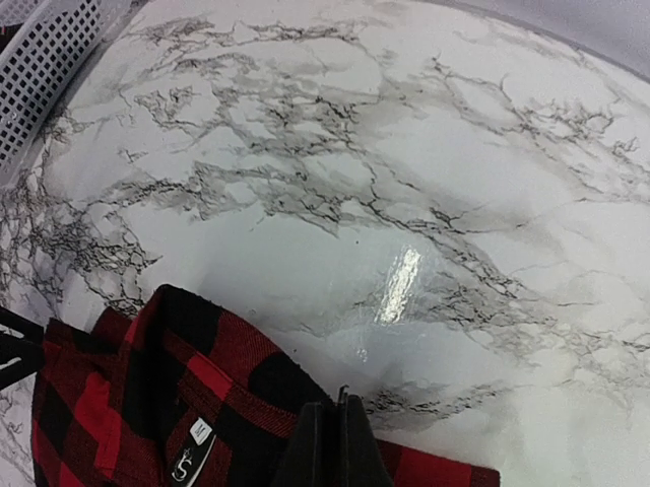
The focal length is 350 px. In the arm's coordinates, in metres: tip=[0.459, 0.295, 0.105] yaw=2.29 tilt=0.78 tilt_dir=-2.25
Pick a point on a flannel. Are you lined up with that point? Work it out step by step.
Flannel: pixel (123, 391)
Going straight down, the gripper lands at: (348, 386)
Error right in the picture ≈ -0.114 m
Error up in the picture ≈ -0.006 m
Picture right, in the arm's axes = (cos(yaw), sin(yaw)) = (cos(2.29), sin(2.29)) = (-0.659, 0.752)
Picture up, in the arm's axes = (-sin(yaw), cos(yaw)) = (-0.752, -0.659)
Move = error right × picture right + error up × picture up = -0.114 × (-0.659, 0.752) + (-0.006) × (-0.752, -0.659) = (0.080, -0.082) m
Target = tip + move = (0.459, 0.295) + (0.080, -0.082) = (0.539, 0.213) m
Length of the move = √(0.080² + (-0.082)²) = 0.115 m
Lined up (within 0.02 m)? 0.115 ≥ 0.02, so no
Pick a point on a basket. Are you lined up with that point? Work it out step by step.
Basket: pixel (57, 36)
Going straight down, the gripper lands at: (348, 386)
Error right in the picture ≈ -0.273 m
Error up in the picture ≈ 0.303 m
Picture right, in the arm's axes = (cos(yaw), sin(yaw)) = (cos(2.29), sin(2.29)) = (-0.659, 0.752)
Picture up, in the arm's axes = (-sin(yaw), cos(yaw)) = (-0.752, -0.659)
Move = error right × picture right + error up × picture up = -0.273 × (-0.659, 0.752) + 0.303 × (-0.752, -0.659) = (-0.048, -0.405) m
Target = tip + move = (0.459, 0.295) + (-0.048, -0.405) = (0.411, -0.110) m
Length of the move = √((-0.048)² + (-0.405)²) = 0.408 m
Lined up (within 0.02 m)? 0.408 ≥ 0.02, so no
